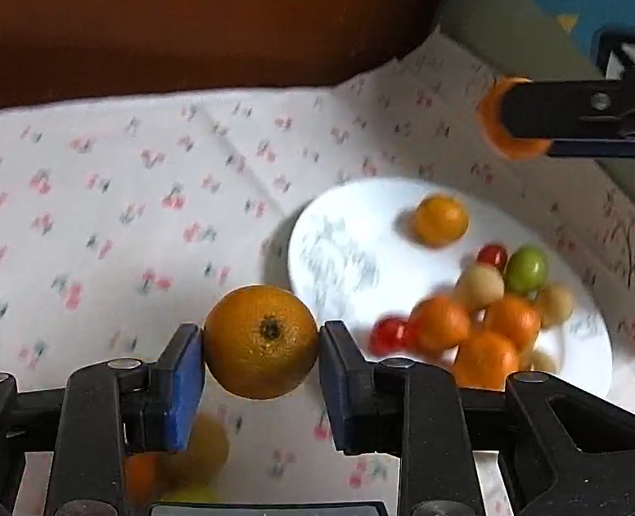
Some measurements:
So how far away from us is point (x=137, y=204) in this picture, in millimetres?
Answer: 331
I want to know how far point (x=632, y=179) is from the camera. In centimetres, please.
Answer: 35.8
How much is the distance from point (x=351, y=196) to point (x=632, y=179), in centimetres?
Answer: 18.7
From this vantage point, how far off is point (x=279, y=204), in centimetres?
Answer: 37.3
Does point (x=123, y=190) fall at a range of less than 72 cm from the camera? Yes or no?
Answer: Yes
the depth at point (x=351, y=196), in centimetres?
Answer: 38.3
